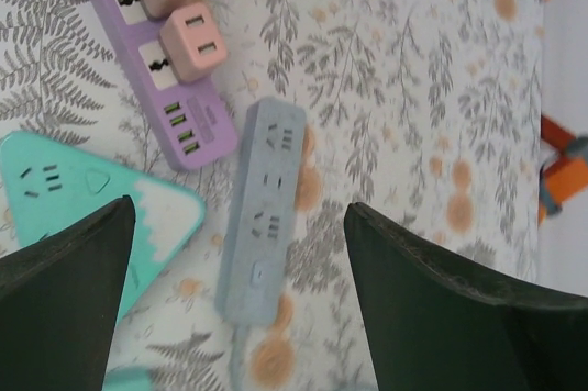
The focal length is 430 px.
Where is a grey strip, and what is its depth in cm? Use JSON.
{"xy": [262, 212], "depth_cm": 33.1}
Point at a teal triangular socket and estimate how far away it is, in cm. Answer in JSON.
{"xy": [77, 190], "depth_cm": 27.1}
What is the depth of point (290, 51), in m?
0.388
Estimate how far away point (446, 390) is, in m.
0.076
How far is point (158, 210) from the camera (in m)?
0.282
